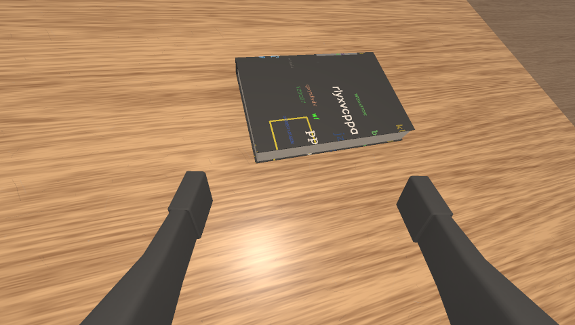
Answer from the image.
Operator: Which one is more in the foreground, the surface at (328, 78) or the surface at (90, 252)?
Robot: the surface at (90, 252)
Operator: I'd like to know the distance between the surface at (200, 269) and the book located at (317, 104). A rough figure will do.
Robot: 0.19 metres
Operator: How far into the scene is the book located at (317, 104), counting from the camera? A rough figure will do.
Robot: 0.25 metres
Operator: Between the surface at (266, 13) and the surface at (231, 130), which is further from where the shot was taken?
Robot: the surface at (266, 13)
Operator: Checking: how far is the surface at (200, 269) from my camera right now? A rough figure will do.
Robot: 0.18 metres
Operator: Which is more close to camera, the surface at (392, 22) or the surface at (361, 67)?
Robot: the surface at (361, 67)
